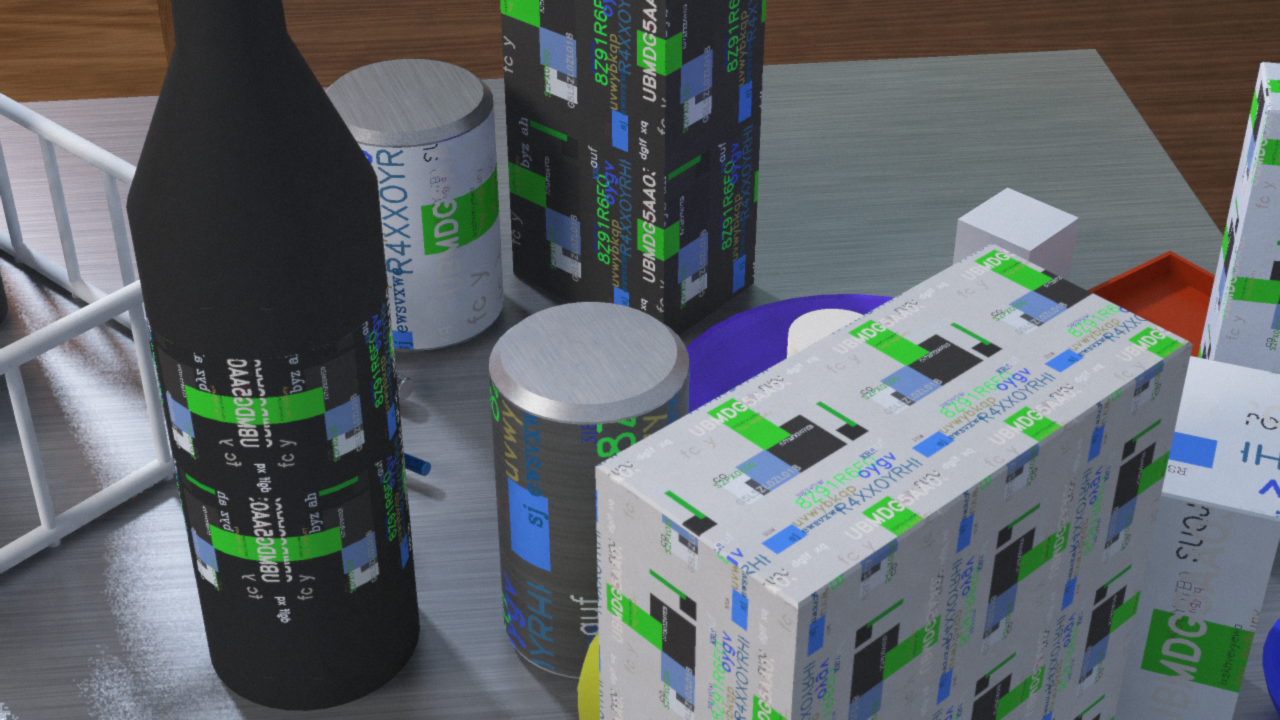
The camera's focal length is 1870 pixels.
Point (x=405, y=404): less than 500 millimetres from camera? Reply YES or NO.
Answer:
NO
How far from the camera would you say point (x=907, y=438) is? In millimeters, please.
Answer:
approx. 442 millimetres
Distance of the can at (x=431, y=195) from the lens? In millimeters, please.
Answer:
approx. 774 millimetres
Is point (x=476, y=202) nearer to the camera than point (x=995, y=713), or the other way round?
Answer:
point (x=995, y=713)
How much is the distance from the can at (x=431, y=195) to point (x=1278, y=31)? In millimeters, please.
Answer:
approx. 2456 millimetres
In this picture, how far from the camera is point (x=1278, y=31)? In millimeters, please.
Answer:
approx. 2930 millimetres
